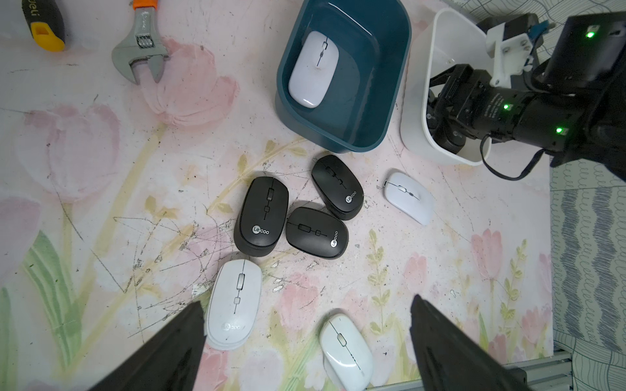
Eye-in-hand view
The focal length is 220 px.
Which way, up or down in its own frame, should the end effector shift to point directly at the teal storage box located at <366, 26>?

up

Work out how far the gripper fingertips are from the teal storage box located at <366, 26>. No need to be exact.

approx 17 inches

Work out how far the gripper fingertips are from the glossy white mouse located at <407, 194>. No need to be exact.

approx 13 inches

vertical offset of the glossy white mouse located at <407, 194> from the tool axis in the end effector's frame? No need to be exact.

down by 3 inches

